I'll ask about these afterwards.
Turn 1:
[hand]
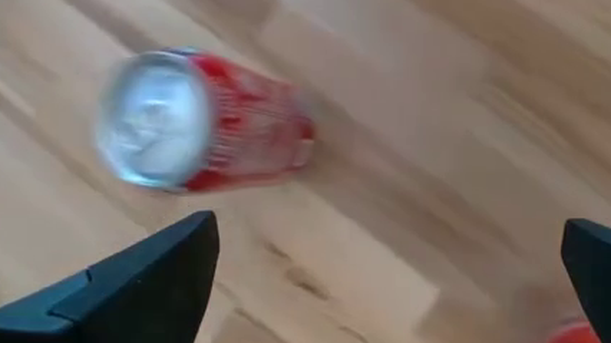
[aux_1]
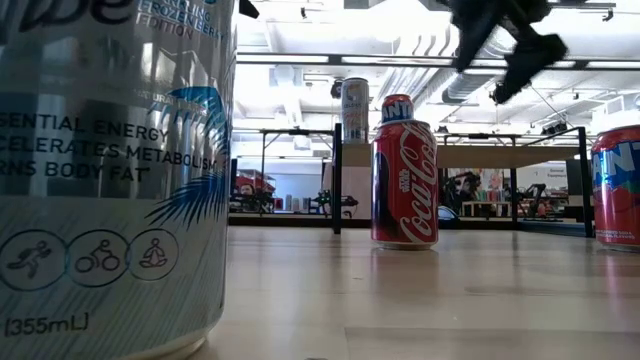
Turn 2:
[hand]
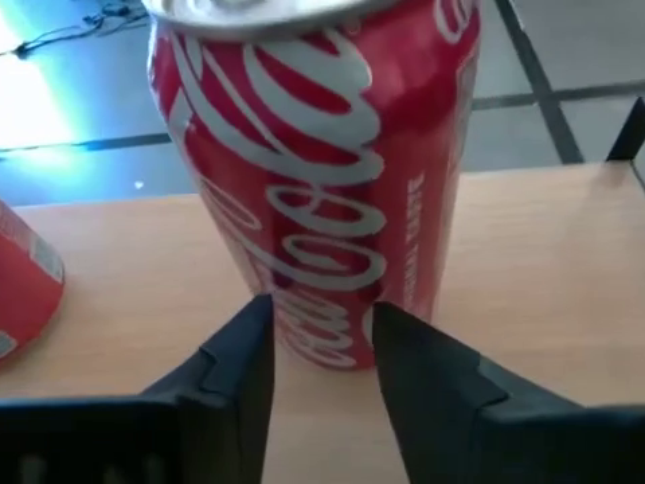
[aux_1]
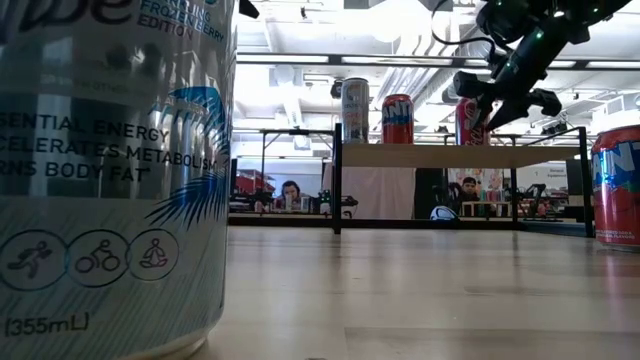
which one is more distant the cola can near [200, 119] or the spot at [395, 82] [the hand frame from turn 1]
the spot at [395, 82]
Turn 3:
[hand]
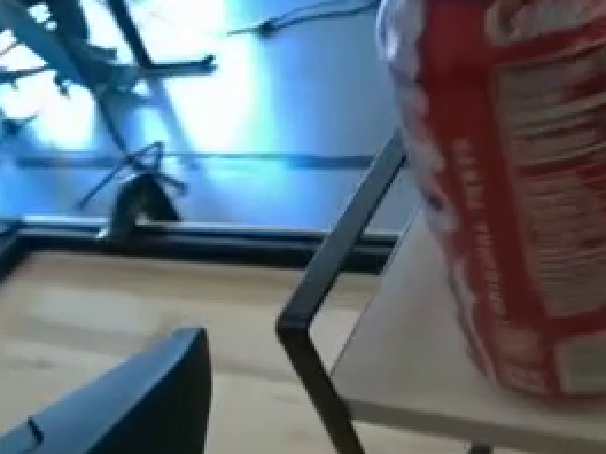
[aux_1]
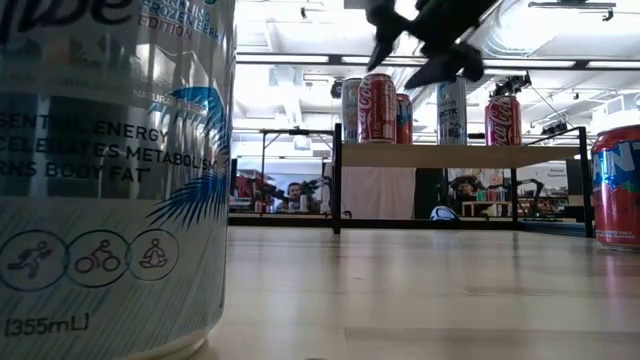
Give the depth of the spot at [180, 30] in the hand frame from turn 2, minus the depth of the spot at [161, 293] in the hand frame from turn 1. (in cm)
-2.0 cm
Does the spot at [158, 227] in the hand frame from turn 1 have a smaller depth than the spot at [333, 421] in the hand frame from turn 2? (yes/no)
no
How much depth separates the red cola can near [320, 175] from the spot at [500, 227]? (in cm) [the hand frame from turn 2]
11.3 cm
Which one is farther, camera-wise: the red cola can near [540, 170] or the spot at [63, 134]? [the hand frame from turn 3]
the spot at [63, 134]
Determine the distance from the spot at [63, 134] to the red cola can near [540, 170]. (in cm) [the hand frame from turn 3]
325.0 cm
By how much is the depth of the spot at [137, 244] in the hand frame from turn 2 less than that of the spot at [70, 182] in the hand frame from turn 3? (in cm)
263.6 cm
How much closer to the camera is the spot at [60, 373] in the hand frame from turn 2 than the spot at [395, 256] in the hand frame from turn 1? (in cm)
12.3 cm
